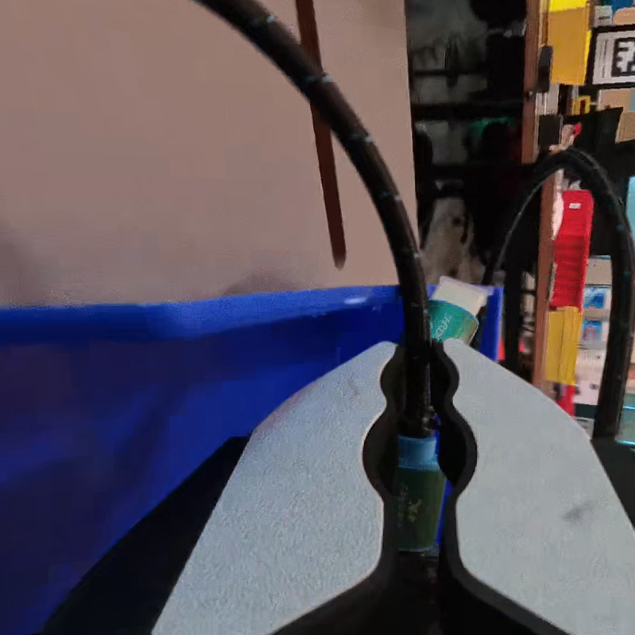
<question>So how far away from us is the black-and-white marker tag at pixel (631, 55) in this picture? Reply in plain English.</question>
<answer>The distance from the camera to the black-and-white marker tag at pixel (631, 55) is 2056 millimeters.</answer>
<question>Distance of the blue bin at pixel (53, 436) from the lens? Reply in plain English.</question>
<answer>The depth of the blue bin at pixel (53, 436) is 176 millimeters.</answer>
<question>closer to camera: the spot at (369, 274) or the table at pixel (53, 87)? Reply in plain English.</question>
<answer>Of the spot at (369, 274) and the table at pixel (53, 87), the lower depth value goes to the table at pixel (53, 87).</answer>
